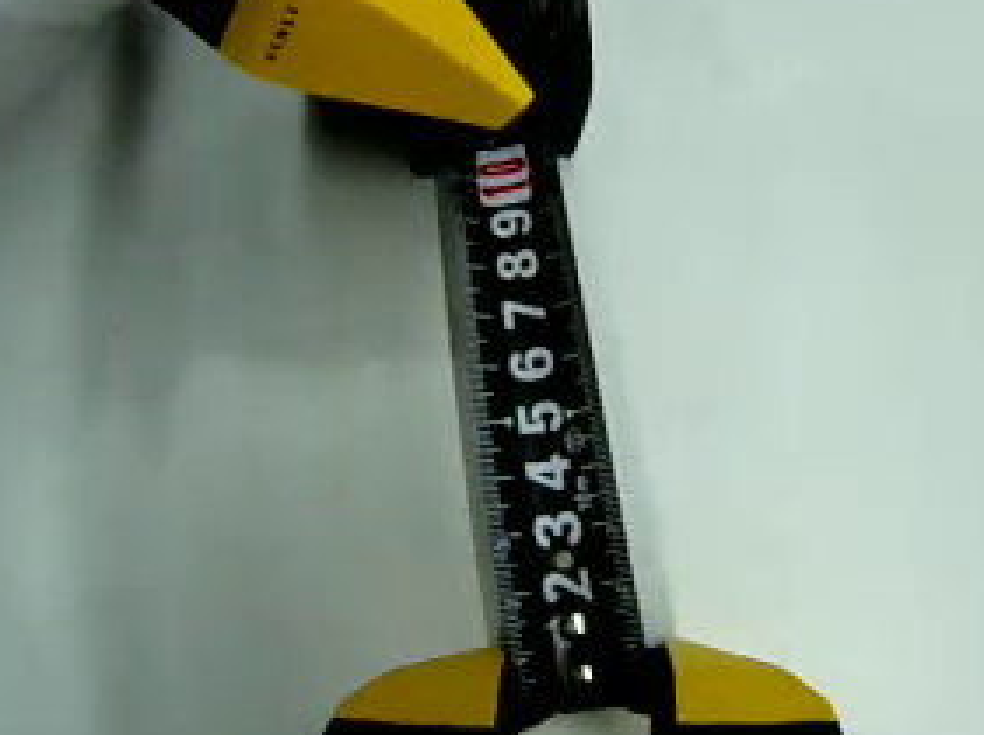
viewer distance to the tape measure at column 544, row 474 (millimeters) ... 116
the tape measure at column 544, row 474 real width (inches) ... 0.9
